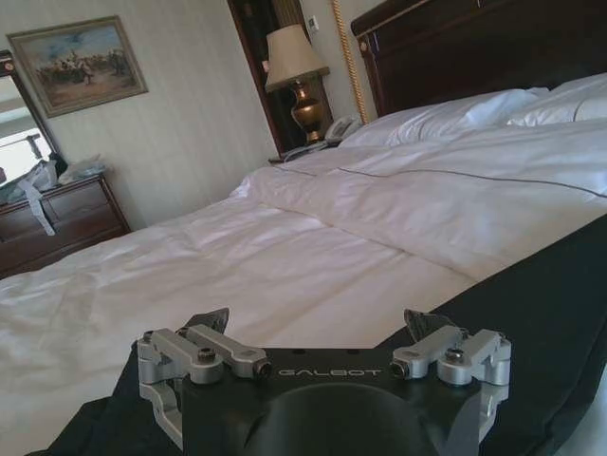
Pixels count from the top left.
Q1. When you look at this picture and think about how far things are from the camera, which would you say is nearer, the spot at (x=137, y=49) or the spot at (x=42, y=264)?
A1. the spot at (x=42, y=264)

Q2. Which one is more distant from the lens: the spot at (x=565, y=47) or the spot at (x=415, y=163)?
A2. the spot at (x=565, y=47)

Q3. Along the viewing direction, how far away is the spot at (x=237, y=136)?
A3. 3.63 m

Q4. Let me know whether the spot at (x=21, y=68) is farther from the camera than 1 m.
A4. yes

Q5. How far does the spot at (x=557, y=371) lie from the point of view of this shot?
A5. 0.25 m

Q6. Estimate how far the spot at (x=565, y=47) lies from the spot at (x=415, y=163) in the physical scene.
A6. 0.87 m

